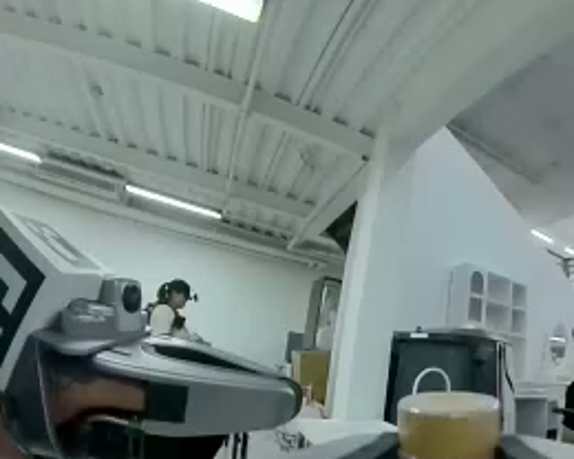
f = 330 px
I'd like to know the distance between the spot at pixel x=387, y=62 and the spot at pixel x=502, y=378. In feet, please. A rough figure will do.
7 feet
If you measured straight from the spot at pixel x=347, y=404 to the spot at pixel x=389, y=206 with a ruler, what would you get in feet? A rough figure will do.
4 feet
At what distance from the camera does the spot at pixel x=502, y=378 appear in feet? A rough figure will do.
5 feet
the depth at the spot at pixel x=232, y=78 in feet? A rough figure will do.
9 feet
